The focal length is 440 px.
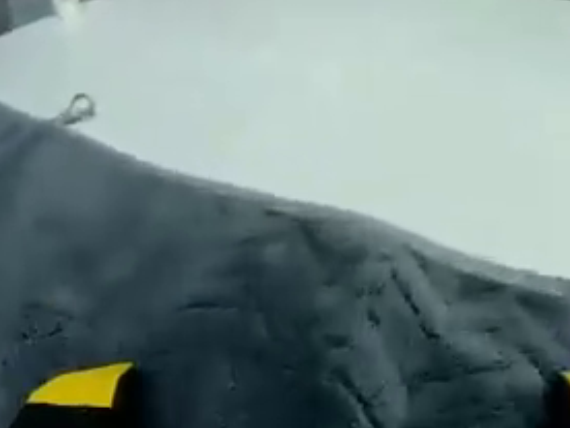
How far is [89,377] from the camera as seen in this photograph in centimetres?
10.2

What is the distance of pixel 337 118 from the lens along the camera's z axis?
25.8 centimetres

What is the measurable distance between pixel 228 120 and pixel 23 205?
5.25 inches

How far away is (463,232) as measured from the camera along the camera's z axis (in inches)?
6.67

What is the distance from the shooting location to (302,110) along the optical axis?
0.272m

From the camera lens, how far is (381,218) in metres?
0.181

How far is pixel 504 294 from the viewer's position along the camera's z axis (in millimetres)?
133

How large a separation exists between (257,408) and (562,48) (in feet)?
1.491

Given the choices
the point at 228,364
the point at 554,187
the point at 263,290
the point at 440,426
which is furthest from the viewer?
the point at 554,187

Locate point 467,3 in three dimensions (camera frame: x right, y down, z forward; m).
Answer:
(0.259, -0.302, 0.537)

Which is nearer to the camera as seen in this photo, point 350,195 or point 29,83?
point 350,195

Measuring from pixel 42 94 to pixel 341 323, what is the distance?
35.7cm

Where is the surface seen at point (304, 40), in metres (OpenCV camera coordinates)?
(0.017, -0.167, 0.400)

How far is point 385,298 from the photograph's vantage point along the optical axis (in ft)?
0.459

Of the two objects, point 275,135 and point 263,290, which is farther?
point 275,135

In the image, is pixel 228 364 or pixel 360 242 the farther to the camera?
pixel 360 242

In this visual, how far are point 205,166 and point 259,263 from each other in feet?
0.276

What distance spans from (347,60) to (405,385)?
28.8 cm

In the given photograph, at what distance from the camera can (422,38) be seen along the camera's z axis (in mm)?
390

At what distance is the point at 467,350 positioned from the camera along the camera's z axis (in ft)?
0.388

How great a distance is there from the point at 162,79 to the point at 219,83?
0.190 ft

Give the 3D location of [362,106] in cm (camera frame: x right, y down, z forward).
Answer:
(4.9, -6.8, 27.0)

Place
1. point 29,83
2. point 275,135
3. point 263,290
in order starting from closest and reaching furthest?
point 263,290 → point 275,135 → point 29,83
